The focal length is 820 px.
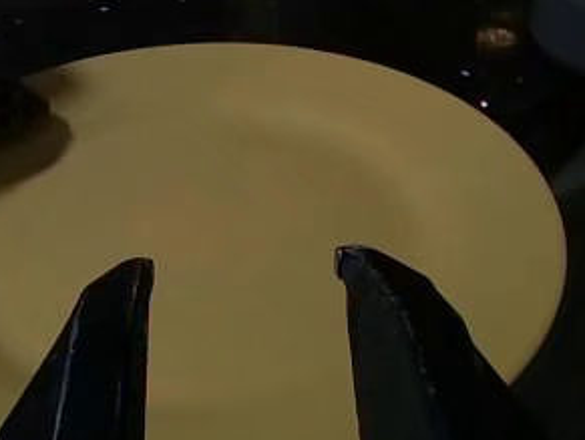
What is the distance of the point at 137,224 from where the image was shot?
264 mm

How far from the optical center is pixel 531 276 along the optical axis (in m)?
0.222

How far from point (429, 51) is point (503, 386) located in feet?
1.040

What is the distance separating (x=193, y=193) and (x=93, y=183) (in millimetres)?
36

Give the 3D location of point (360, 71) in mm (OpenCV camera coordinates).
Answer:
(26, -59, 321)

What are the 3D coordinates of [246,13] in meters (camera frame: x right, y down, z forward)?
(-0.025, -0.110, 0.423)

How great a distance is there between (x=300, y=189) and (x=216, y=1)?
0.193 meters

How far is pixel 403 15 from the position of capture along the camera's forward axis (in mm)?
417

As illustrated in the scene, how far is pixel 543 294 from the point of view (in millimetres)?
215

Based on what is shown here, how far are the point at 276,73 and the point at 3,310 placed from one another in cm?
15.3

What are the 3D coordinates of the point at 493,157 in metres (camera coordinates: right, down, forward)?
(0.064, -0.021, 0.269)

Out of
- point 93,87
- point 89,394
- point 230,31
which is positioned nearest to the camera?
point 89,394

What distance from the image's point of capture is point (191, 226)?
265 mm

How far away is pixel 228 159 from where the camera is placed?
0.966ft

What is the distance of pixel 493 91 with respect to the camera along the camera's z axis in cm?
35.3

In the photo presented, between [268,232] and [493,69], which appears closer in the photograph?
[268,232]

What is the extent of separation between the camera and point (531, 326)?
20.7cm

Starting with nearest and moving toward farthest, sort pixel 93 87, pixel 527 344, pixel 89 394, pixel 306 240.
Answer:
1. pixel 89 394
2. pixel 527 344
3. pixel 306 240
4. pixel 93 87

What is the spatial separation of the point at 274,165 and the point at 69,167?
0.074 meters

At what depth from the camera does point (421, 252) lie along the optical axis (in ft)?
0.821

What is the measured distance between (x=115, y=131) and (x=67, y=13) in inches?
6.26

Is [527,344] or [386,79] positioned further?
[386,79]

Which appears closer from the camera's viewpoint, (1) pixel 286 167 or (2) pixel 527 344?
(2) pixel 527 344
